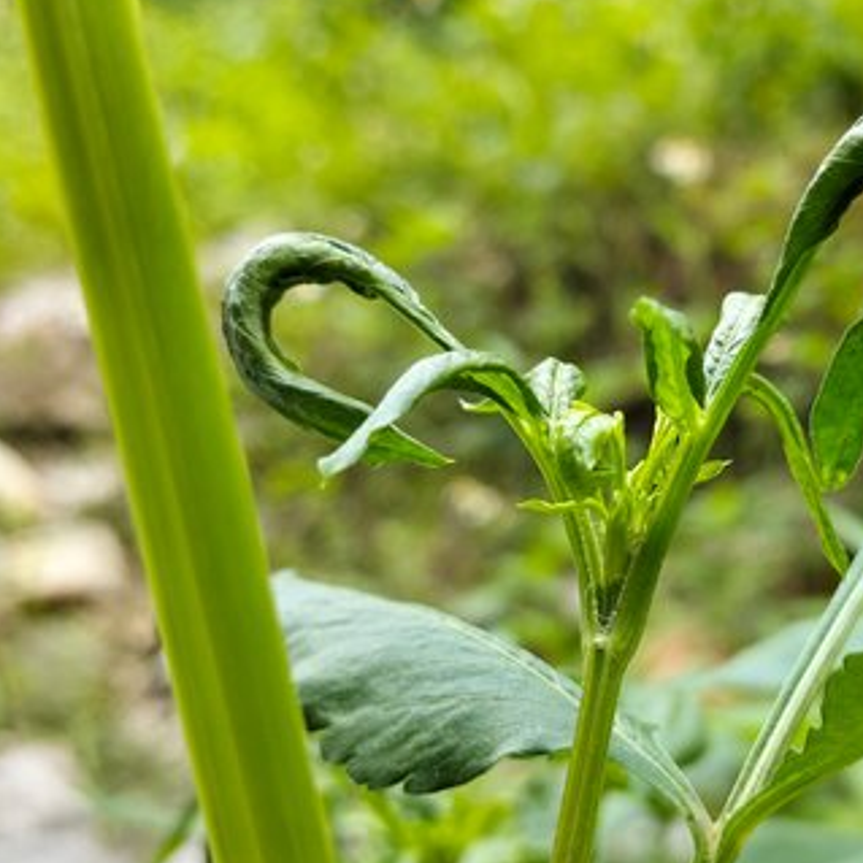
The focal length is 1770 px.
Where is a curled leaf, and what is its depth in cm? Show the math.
Location: (282, 371)
Edges: (258, 247), (420, 463)
Size in the image = √((420 − 258)² + (463 − 247)²) = 270 px
Real size ≈ 2.9 cm
Depth = focal length × real size / size in the image = 1770 × 2.9 / 270 = 19.0 cm
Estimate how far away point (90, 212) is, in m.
0.177
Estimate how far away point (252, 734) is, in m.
0.184
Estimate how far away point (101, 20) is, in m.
0.177
